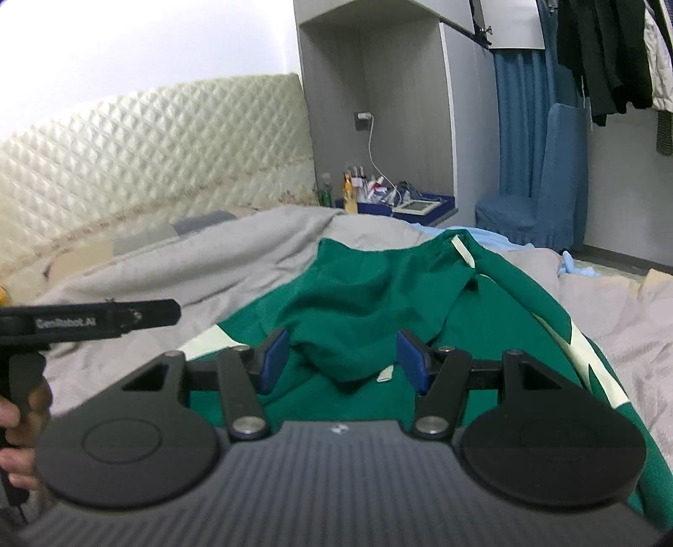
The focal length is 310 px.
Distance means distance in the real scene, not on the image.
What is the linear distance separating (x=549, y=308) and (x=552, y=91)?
1.827 meters

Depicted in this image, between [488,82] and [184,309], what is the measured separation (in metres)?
1.891

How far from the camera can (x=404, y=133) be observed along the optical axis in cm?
137.9

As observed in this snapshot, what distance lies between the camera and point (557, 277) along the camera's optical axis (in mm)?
414

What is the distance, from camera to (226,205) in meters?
0.994

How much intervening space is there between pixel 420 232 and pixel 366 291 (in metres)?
0.373

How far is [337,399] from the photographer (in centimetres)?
28.4

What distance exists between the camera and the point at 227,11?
0.888 m

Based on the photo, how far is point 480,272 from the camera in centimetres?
44.5

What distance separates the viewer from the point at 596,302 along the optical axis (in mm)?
361

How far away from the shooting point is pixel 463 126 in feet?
4.188

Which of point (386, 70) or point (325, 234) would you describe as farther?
point (386, 70)

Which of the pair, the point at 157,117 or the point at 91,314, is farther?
the point at 157,117

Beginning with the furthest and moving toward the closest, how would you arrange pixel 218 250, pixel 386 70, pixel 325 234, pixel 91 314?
pixel 386 70 > pixel 325 234 > pixel 218 250 > pixel 91 314

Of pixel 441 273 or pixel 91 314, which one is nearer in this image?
pixel 91 314

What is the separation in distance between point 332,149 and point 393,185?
32.5 cm

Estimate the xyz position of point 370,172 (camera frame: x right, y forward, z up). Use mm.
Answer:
(157, 1550, 455)

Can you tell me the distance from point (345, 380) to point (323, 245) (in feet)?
1.150

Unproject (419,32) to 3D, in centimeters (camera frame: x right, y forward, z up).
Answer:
(35.6, 108.4, 102.1)

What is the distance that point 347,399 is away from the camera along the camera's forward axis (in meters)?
0.281

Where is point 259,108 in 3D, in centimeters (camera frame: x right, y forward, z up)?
(-29.1, 100.7, 55.1)

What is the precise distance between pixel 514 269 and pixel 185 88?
104.1 centimetres

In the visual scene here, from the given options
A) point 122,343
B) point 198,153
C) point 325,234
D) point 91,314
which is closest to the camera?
point 91,314
